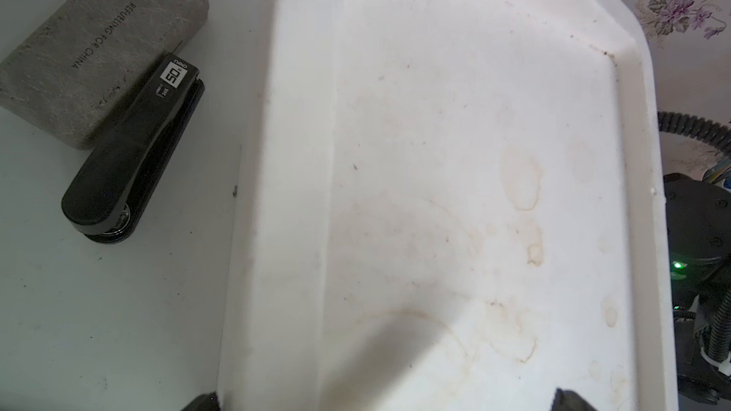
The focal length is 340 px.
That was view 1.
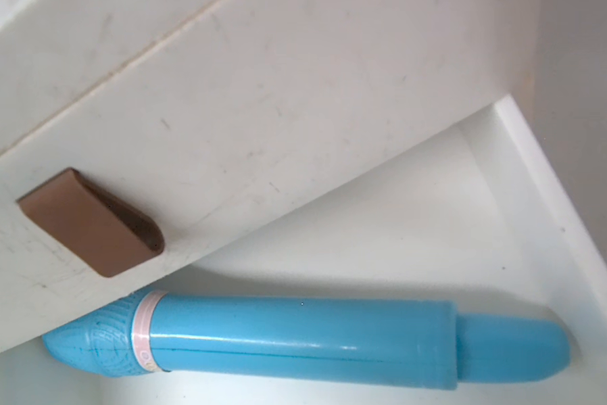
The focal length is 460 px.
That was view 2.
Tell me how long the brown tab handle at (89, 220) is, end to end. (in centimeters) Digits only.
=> 3.5
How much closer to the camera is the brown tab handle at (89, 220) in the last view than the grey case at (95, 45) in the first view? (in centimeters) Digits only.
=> 13.1
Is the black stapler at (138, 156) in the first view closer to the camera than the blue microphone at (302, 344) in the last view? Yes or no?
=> no
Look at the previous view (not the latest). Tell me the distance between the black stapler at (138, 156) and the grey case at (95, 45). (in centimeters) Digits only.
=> 9.3
